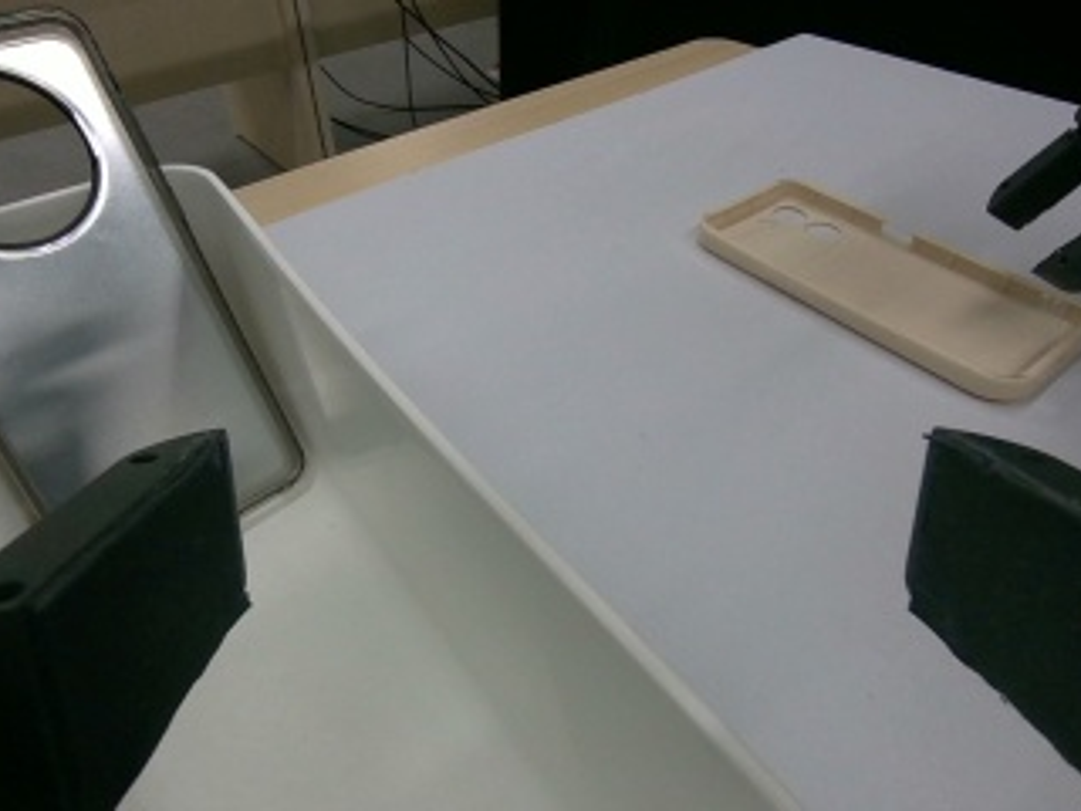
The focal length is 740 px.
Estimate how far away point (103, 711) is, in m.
0.066
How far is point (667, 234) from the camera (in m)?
0.388
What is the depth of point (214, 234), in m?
0.246
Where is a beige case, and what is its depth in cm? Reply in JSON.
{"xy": [971, 319], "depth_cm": 32.7}
